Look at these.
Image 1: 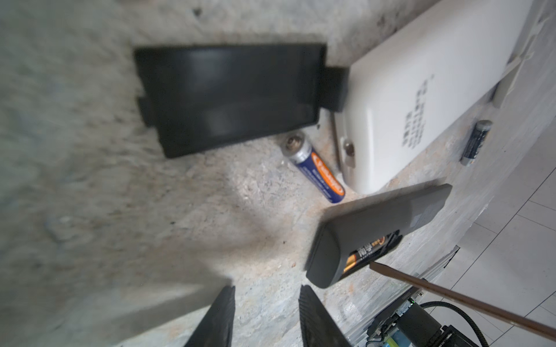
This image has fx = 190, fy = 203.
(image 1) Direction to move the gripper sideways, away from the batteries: left.
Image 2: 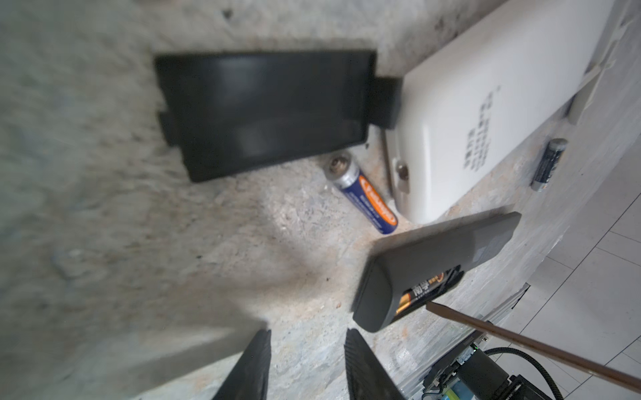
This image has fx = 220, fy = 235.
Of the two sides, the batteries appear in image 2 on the right.
